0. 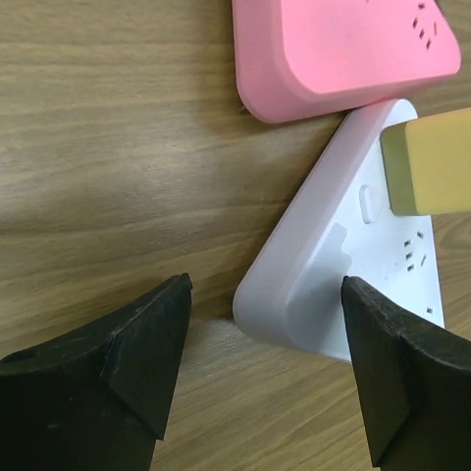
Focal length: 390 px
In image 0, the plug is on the right.
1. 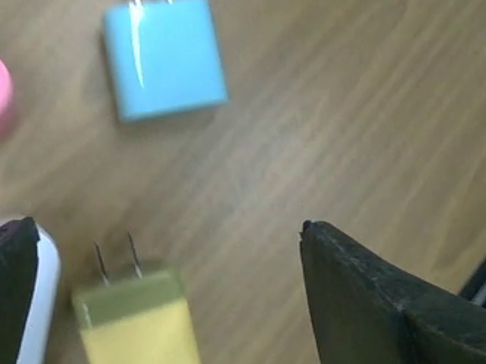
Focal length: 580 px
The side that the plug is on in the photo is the left.
